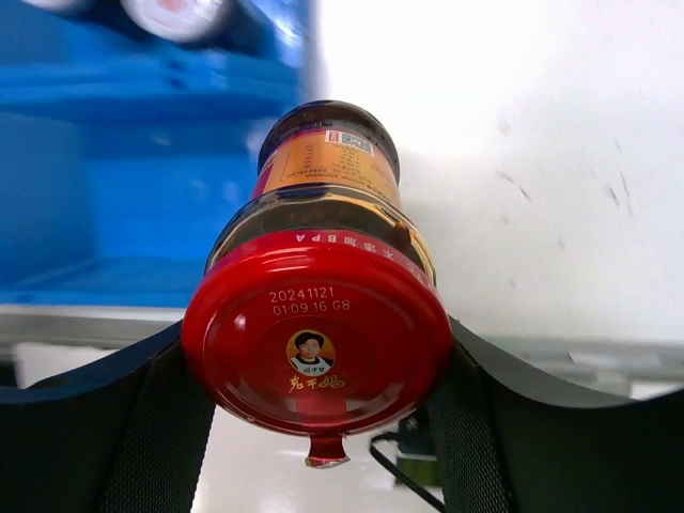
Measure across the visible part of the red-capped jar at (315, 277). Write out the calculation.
Real size ≈ 6.0 cm
Opposite edges: (222, 233), (450, 342)
Apparent size = √((450 - 222)² + (342 - 233)²) = 253 px
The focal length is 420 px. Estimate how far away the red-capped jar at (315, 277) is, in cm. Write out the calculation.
Distance = focal length · real size / apparent size = 420 · 6.0 / 253 = 10.0 cm
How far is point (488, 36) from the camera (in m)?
0.327
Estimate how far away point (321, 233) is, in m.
0.084
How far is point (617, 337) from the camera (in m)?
0.362
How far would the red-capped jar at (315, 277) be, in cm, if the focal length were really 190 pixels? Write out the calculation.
Distance = focal length · real size / apparent size = 190 · 6.0 / 253 = 4.5 cm
